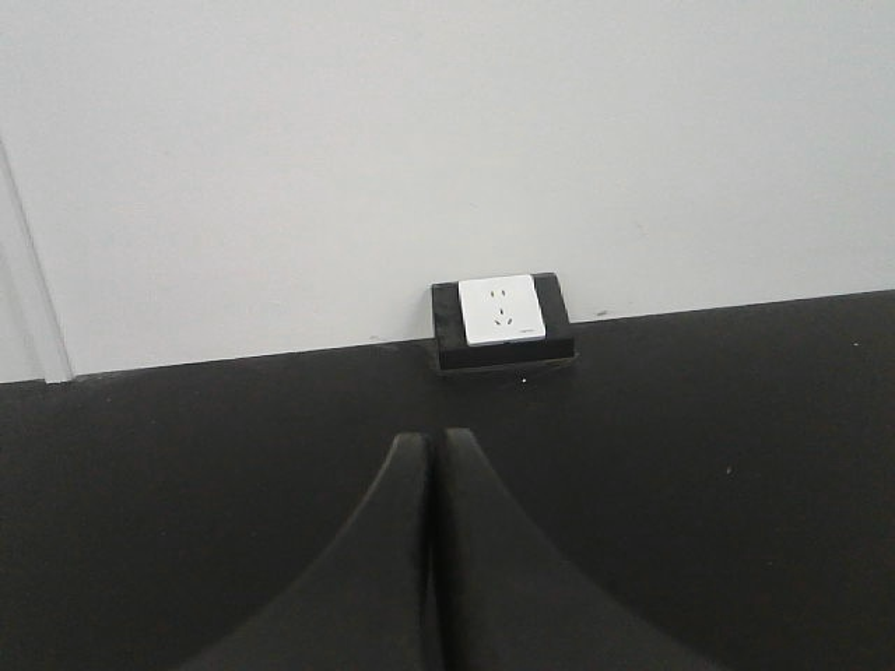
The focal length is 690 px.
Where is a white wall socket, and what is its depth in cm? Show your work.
Pixel: (501, 308)
Endpoints: (462, 314), (539, 306)
Apparent size = sqrt((539 - 462)^2 + (314 - 306)^2) = 77 px
Real size ≈ 8.5 cm
Distance from the camera = focal length * real size / apparent size = 690 * 8.5 / 77 = 76.2 cm
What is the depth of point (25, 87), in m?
0.687
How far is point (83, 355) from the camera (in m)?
0.801
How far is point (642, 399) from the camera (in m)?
0.655
